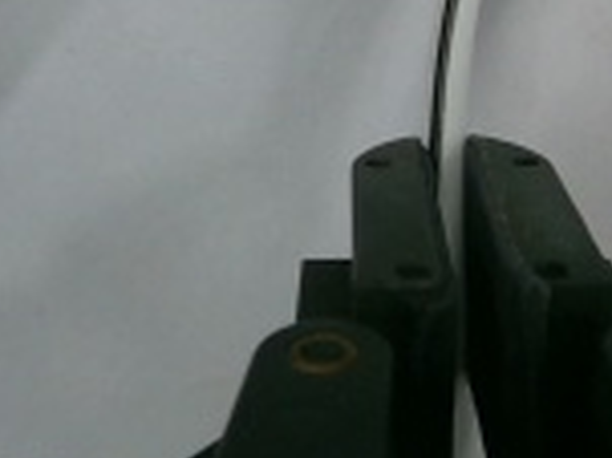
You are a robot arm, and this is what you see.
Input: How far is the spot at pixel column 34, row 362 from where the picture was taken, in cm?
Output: 13.6
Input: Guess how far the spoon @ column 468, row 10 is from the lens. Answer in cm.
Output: 13.4
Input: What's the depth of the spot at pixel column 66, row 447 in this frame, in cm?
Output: 13.5
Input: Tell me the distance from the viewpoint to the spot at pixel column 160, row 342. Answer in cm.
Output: 13.5
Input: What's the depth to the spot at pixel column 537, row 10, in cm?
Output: 13.4
